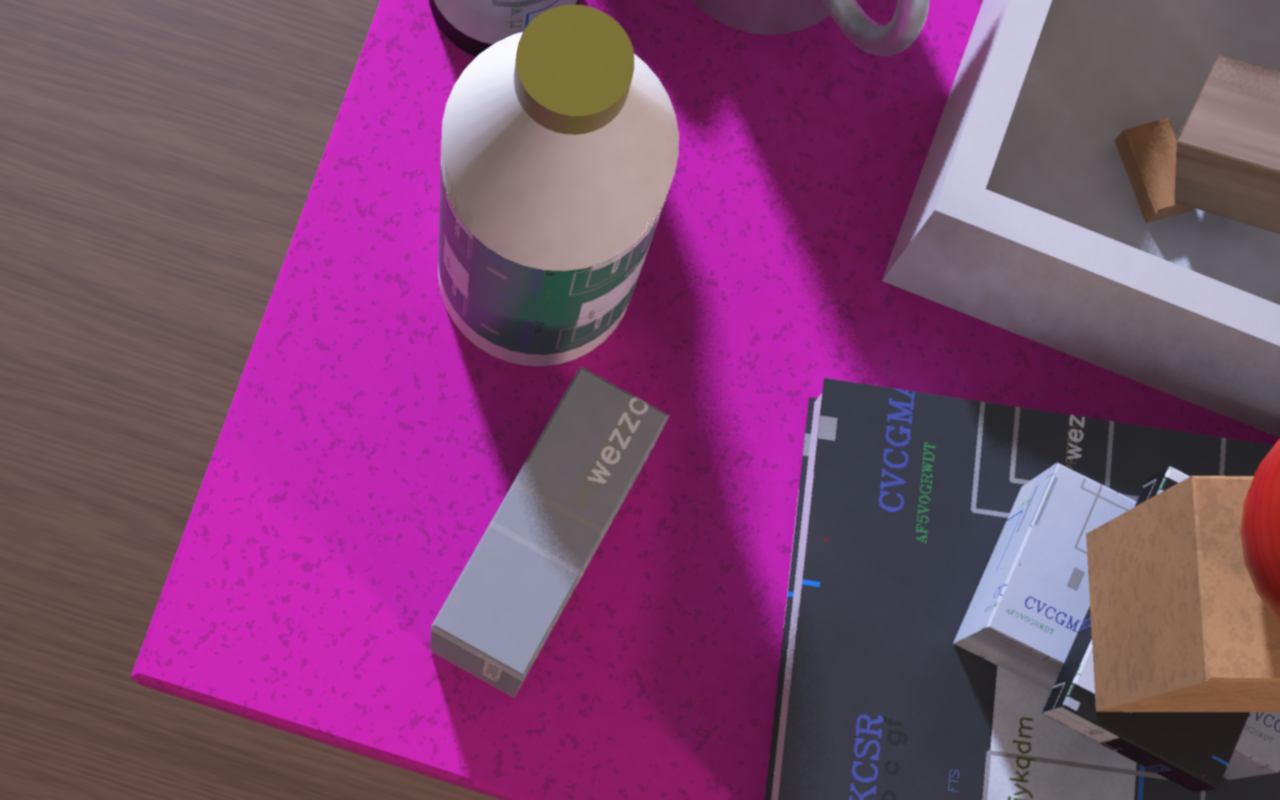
Input: Which is at a greater distance from the camera, the box near 546,532 or the block near 1151,167?
Output: block
Input: Tell me the distance between the camera and the bottle near 551,186. Measure in cm. Number only.
Output: 54.7
Input: Guess how far the surface at 497,165 is from the lens. Measure in cm. Number only.
Output: 55.0
Input: I'd like to know the distance between the bottle near 551,186 and the block near 1151,167. Measure in cm. Number only.
Output: 25.7
Input: how far is it the box near 546,532 to the surface at 368,10
Measure in cm. Number only.
Output: 86.2
Input: Need depth of the surface at 565,234 from the camera. Measure in cm. Number only.
Output: 55.9
Input: Find the depth of the surface at 589,359. Measure in cm. Number only.
Output: 68.8
